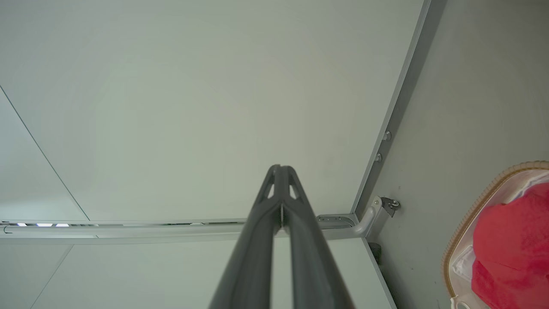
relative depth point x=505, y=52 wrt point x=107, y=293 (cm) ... -21.7
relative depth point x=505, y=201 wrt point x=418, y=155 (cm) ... -32.6
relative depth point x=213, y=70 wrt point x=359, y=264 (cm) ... -15.1
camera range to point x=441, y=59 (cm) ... 53.4
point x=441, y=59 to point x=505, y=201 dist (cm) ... 40.6
